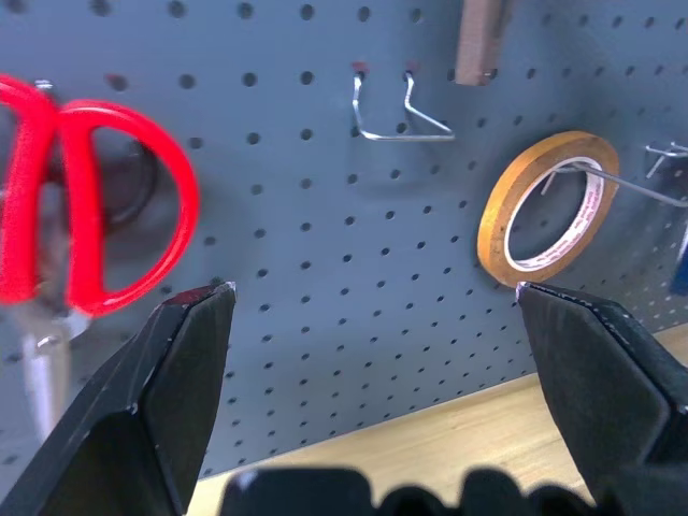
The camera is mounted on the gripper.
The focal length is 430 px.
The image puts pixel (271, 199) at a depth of 200 millimeters.
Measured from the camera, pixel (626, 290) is 361 millimeters away.
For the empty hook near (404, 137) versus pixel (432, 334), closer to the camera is the empty hook near (404, 137).
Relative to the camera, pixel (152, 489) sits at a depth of 65 millimeters.
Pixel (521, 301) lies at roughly 109 millimeters from the camera.
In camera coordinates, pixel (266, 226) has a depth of 208 millimeters.
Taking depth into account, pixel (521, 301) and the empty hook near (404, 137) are 115 millimeters apart.
